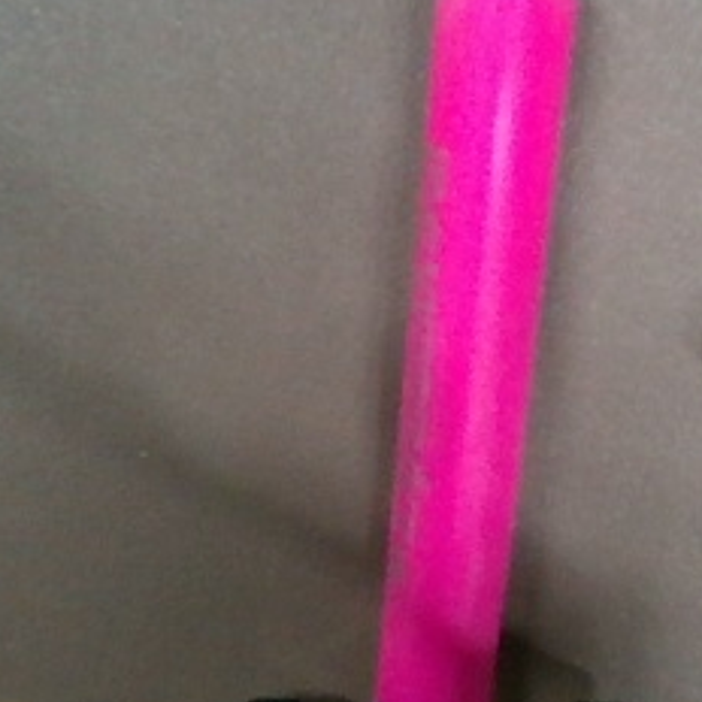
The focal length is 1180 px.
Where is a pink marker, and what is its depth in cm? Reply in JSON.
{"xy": [509, 4], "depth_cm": 12.5}
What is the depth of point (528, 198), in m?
0.13
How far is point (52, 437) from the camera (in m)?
0.15
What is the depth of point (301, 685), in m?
0.16
